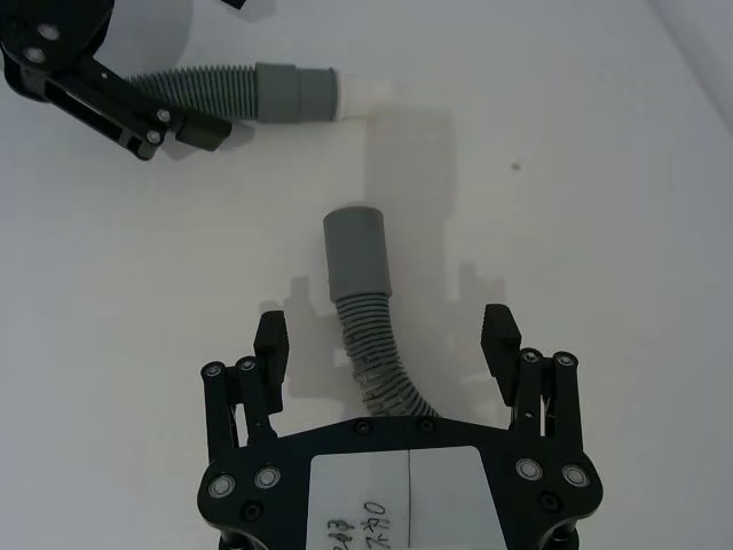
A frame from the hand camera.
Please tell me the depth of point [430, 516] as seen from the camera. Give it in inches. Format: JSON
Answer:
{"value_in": 3.8}
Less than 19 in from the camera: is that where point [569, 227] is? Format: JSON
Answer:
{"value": true}
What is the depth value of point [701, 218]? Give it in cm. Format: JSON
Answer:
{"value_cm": 23.7}
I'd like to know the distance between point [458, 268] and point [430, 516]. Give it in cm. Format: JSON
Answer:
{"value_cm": 13.5}
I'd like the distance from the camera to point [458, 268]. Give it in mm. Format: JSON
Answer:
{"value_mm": 215}
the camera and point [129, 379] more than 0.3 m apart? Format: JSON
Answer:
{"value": false}
